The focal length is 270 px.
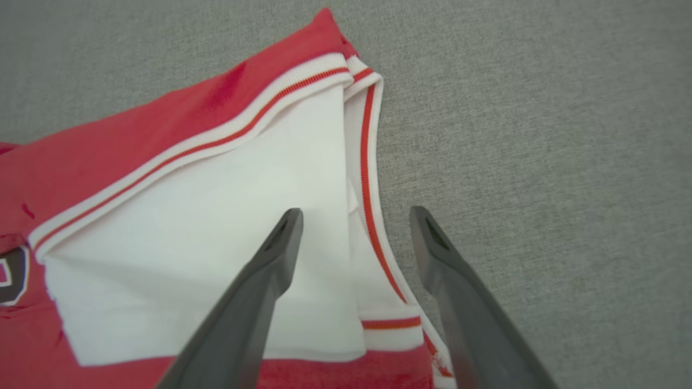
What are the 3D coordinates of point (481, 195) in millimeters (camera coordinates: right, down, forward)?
(62, 1, 122)

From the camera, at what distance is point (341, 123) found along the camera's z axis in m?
0.118

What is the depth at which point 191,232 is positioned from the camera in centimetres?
12.8

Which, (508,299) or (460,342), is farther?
(508,299)

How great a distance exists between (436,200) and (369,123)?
49mm

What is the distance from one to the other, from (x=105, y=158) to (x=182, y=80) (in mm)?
61

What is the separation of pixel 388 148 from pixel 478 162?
4.2 cm

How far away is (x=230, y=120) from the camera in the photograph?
0.132m

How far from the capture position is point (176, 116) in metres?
0.138

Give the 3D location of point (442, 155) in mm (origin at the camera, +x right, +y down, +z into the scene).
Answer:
(46, -18, 127)

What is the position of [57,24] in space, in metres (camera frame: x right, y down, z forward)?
(-0.221, -0.130, 0.189)

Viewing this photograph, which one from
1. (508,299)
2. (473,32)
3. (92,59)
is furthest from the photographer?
(92,59)

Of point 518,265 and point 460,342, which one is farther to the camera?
point 518,265

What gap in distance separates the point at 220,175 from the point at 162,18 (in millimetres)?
130

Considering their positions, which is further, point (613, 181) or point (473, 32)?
point (473, 32)

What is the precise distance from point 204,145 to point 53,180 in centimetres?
9.8

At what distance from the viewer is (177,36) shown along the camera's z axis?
0.540 ft

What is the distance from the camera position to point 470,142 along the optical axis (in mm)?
127

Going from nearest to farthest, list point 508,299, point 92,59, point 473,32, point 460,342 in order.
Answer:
point 460,342
point 508,299
point 473,32
point 92,59

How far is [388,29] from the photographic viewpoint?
0.146 m

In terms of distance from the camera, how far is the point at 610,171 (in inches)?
4.65

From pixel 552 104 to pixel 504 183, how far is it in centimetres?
4.8

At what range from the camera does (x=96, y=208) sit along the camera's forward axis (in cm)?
13.2
